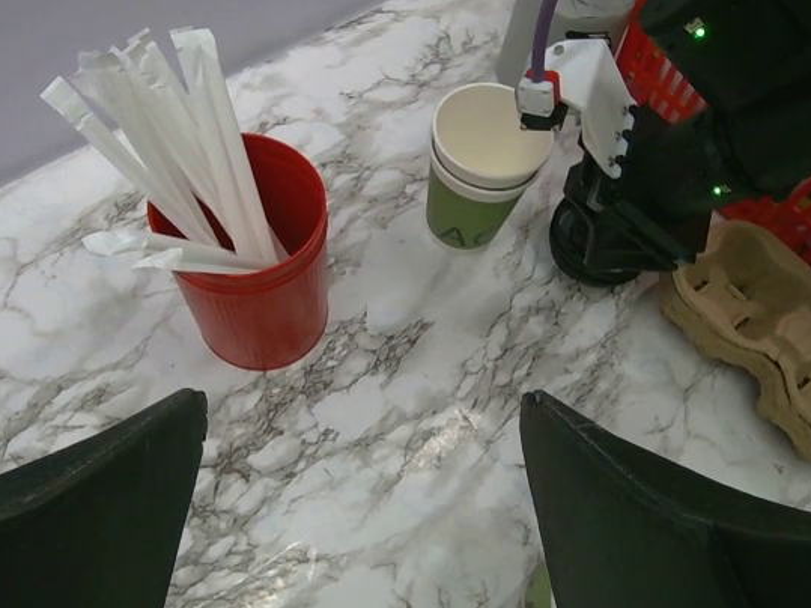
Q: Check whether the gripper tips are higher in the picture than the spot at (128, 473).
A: Yes
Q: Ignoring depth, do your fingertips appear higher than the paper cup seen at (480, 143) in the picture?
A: No
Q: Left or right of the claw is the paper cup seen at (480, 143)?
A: Right
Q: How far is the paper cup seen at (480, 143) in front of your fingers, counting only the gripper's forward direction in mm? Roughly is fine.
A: Around 303 mm
